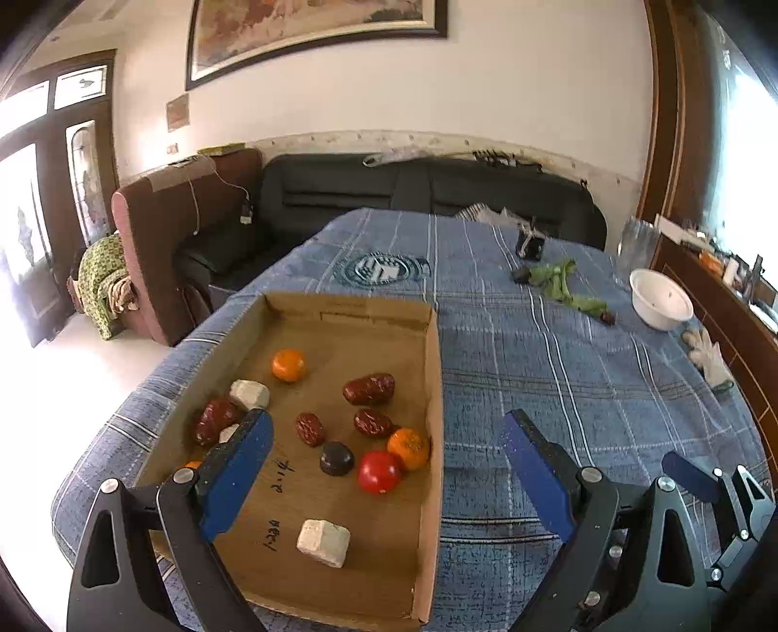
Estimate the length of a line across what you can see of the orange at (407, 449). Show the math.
True size ≈ 2.3 cm
Edge pixels: (399, 458), (422, 435)
Size in pixels = √((422 - 399)² + (458 - 435)²) = 33 px
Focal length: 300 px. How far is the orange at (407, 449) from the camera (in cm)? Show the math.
Distance from the camera = focal length × true size / size in pixels = 300 × 2.3 / 33 = 20.9 cm
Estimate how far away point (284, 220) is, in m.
1.456
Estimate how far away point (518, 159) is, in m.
1.260
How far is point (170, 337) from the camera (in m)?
1.315
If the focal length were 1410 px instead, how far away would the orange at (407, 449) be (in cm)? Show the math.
Distance from the camera = focal length × true size / size in pixels = 1410 × 2.3 / 33 = 98.3 cm
